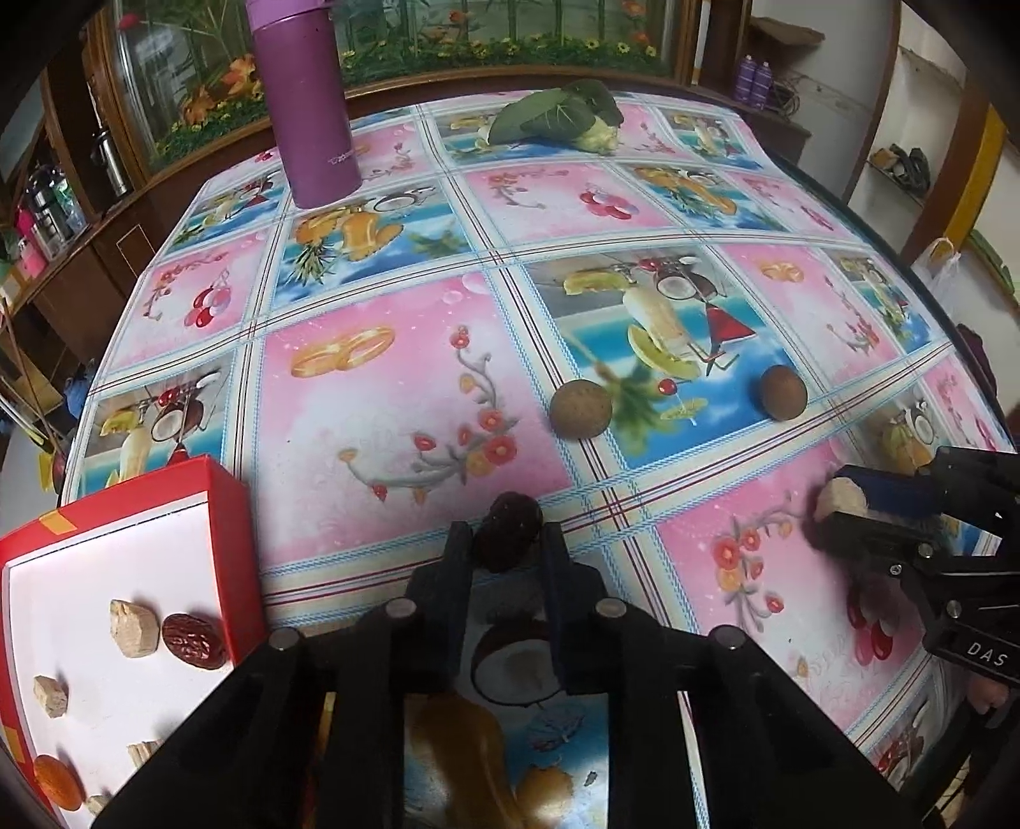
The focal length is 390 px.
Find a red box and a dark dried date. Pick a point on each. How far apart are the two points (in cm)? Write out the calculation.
Red box: pixel (224, 511), depth ~ 10.7 cm
Dark dried date: pixel (509, 525), depth ~ 11.7 cm
Gap across the image ~ 9.7 cm
Depth gap = 11.7 - 10.7 = 1.0 cm
Distance = sqrt(gap across the image**2 + depth gap**2) = sqrt(9.7**2 + 1.0**2) = 9.8 cm
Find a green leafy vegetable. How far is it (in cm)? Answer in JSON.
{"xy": [555, 118], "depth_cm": 28.5}
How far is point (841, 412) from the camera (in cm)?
15.5
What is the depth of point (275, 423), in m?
0.154
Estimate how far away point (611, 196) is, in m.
0.252
